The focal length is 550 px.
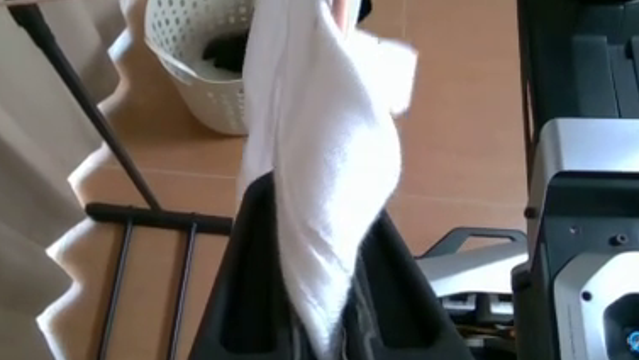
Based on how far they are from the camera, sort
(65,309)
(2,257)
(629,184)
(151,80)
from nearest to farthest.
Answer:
(629,184)
(2,257)
(65,309)
(151,80)

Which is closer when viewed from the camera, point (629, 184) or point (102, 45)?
point (629, 184)

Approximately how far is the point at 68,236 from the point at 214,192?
385 millimetres

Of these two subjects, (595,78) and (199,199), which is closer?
(595,78)

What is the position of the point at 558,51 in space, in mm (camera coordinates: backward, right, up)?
(-544, 219, 118)

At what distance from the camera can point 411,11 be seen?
1645 mm

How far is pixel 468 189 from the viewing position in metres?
1.429

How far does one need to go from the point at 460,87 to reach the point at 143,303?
0.998 m

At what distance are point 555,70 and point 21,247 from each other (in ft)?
3.344

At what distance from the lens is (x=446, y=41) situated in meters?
1.603

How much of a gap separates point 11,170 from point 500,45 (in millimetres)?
1280

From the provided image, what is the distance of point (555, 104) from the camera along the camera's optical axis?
523 millimetres

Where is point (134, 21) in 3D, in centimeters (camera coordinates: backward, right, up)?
(-159.4, -54.4, 46.5)

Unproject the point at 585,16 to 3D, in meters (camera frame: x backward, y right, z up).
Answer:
(-0.550, 0.246, 0.152)

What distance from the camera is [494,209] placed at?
55.44 inches

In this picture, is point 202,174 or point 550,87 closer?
point 550,87

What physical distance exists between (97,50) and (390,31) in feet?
2.629

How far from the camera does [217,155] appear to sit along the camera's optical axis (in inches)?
56.77

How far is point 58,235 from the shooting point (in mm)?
1293

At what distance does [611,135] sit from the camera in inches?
19.83

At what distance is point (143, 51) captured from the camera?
157.4 centimetres

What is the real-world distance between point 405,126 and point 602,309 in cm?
107.0

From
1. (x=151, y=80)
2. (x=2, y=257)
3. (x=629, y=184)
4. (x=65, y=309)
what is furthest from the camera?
(x=151, y=80)
